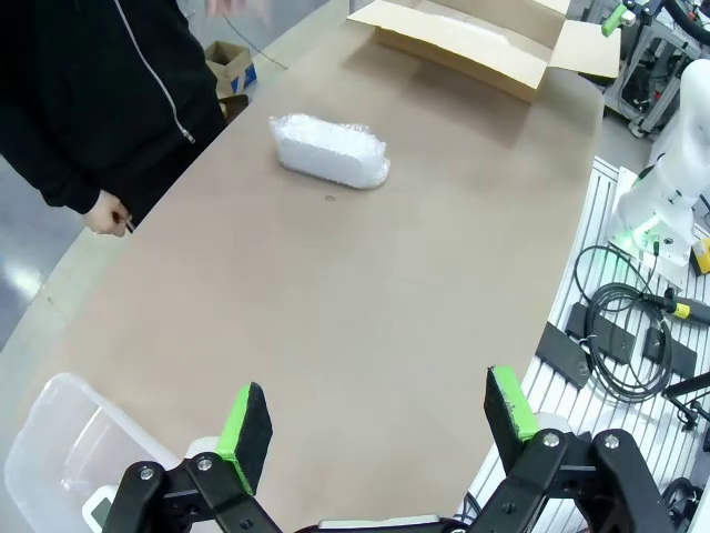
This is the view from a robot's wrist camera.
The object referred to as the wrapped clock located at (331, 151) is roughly 17 cm long.
